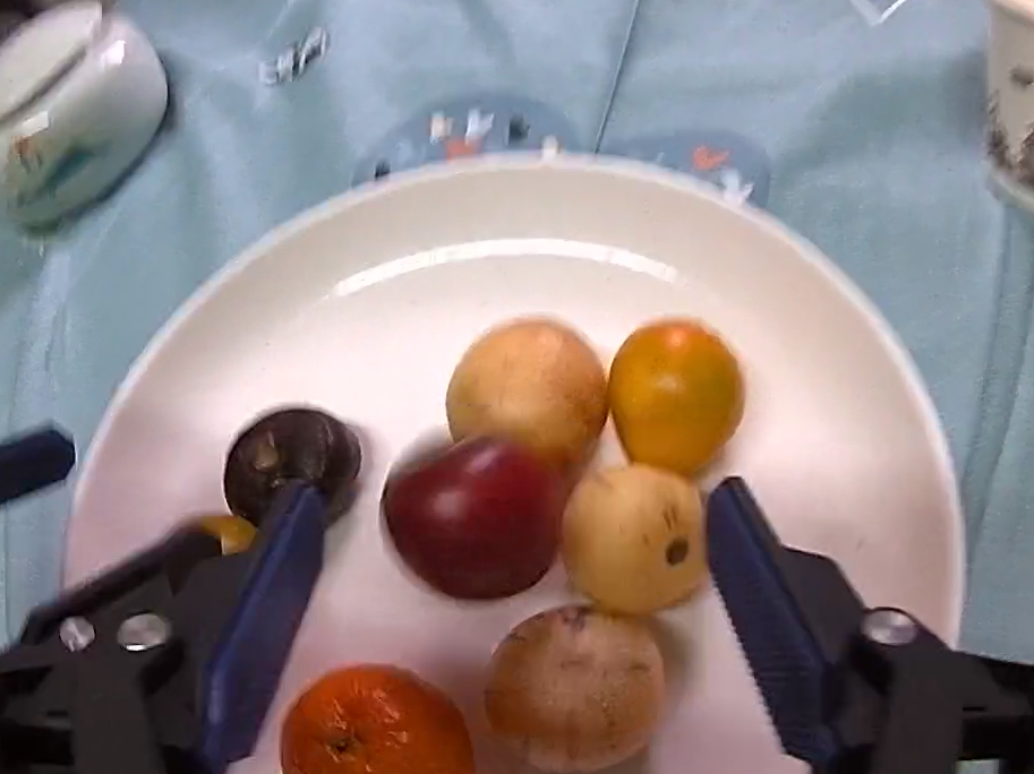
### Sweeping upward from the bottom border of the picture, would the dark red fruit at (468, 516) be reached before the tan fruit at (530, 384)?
yes

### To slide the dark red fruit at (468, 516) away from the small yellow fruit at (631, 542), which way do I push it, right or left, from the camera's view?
left

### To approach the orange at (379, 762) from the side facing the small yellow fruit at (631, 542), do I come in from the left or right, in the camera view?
right

